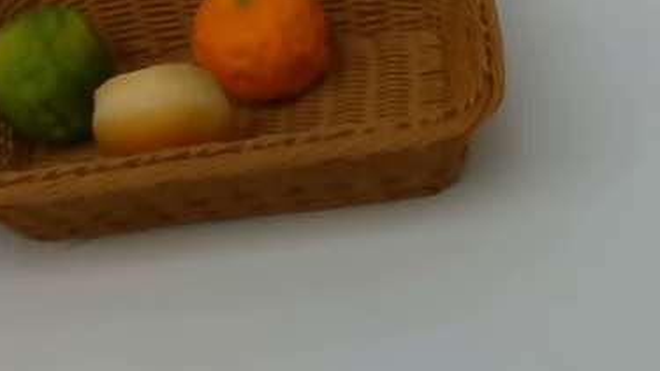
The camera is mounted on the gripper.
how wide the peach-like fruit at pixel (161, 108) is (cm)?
4.1 centimeters

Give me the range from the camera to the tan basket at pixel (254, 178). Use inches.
20.0 inches

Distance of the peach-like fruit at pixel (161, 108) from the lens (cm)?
50.5 centimeters

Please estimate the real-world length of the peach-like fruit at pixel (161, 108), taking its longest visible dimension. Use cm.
6.3 centimeters

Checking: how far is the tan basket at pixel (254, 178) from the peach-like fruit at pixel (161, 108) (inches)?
2.1 inches

